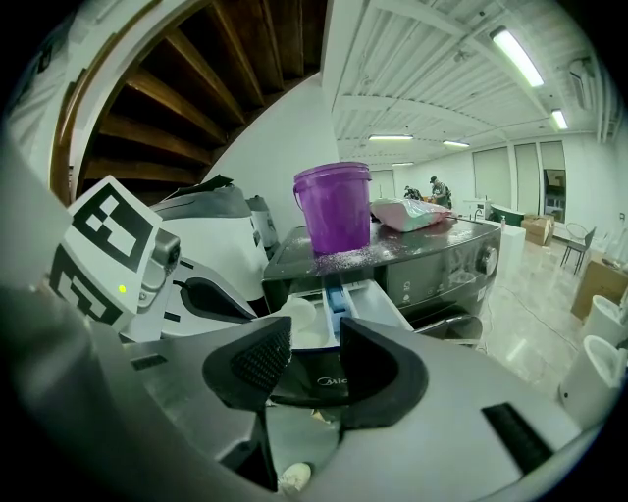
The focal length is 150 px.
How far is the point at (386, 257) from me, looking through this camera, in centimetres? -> 23.2 centimetres
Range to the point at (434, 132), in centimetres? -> 274.7 centimetres
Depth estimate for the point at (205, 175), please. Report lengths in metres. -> 1.343 metres
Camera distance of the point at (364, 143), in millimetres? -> 3489 millimetres
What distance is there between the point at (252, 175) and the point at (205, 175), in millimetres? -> 562 millimetres
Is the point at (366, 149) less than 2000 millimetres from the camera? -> no
